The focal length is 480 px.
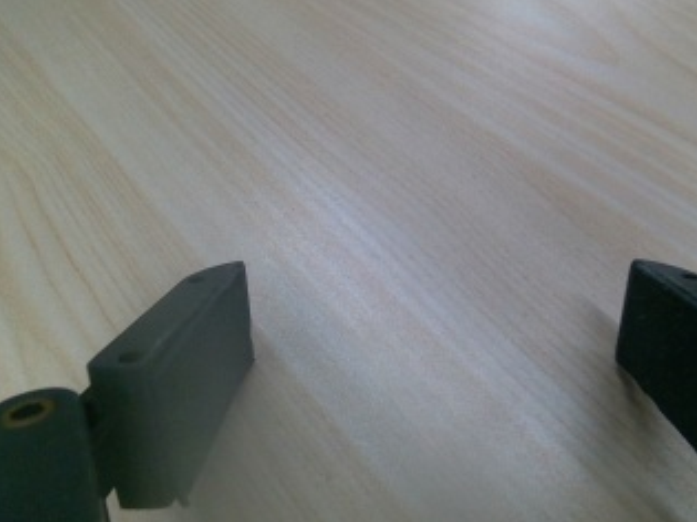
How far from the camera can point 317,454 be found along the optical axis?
97 mm

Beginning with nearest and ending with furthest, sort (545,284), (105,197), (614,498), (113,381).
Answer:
(113,381) < (614,498) < (545,284) < (105,197)

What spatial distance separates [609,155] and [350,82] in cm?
7.8

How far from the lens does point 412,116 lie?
0.138m

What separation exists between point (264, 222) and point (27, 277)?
0.057 metres

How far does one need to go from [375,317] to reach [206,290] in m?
0.042

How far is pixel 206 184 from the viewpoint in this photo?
132 mm

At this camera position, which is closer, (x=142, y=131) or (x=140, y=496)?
(x=140, y=496)

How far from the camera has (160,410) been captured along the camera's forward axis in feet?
0.216

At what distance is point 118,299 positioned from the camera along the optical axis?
117 mm

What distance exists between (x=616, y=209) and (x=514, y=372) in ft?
0.173

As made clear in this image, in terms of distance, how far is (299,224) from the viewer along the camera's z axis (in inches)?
4.86

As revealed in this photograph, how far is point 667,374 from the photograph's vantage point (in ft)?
0.240

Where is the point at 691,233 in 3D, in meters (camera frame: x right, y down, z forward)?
(0.086, -0.007, 0.112)

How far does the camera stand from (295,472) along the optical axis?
0.313ft

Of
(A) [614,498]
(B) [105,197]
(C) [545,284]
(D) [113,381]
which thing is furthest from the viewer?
(B) [105,197]

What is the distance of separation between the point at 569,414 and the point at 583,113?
0.285 feet

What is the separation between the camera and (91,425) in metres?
0.065

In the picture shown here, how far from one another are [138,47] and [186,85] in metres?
0.026

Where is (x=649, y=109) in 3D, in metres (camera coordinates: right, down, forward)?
(0.088, -0.044, 0.132)

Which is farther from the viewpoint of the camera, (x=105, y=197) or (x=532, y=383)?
(x=105, y=197)

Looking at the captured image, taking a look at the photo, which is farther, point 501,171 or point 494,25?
point 494,25

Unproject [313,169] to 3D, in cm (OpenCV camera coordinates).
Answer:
(-0.9, -2.5, 13.2)
